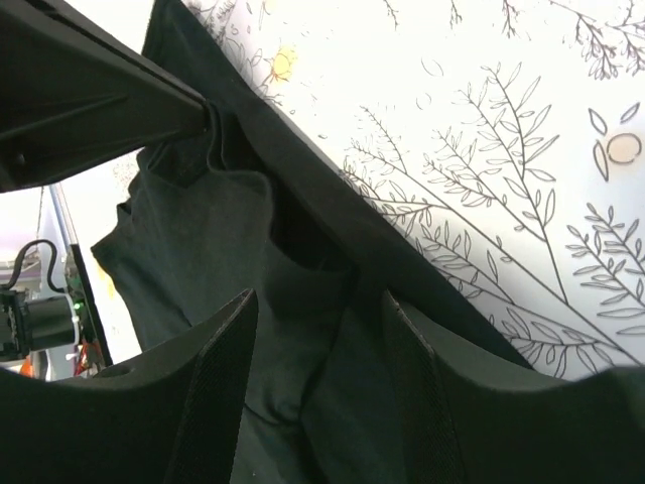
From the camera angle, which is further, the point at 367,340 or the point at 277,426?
the point at 277,426

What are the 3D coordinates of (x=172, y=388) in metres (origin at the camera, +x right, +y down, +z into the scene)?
(-0.026, 0.024, 0.067)

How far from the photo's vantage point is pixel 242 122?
18.9 cm

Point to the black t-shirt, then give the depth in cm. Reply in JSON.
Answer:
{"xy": [182, 252], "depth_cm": 24.0}

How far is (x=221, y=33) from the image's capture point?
0.228 m

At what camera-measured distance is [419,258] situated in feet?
0.450

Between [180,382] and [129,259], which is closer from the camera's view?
[180,382]

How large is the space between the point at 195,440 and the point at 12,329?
0.475 m

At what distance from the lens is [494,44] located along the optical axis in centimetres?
11.8

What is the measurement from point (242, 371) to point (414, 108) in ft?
0.346

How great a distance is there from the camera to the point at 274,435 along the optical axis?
0.176m

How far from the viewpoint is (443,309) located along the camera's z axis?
129mm

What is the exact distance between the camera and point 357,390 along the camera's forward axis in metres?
0.159

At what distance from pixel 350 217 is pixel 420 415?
0.260ft

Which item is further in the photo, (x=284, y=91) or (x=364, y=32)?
(x=284, y=91)

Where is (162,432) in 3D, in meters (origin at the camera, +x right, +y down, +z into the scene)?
(-0.026, 0.030, 0.063)

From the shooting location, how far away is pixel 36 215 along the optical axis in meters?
0.717

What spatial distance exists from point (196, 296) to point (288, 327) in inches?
3.76
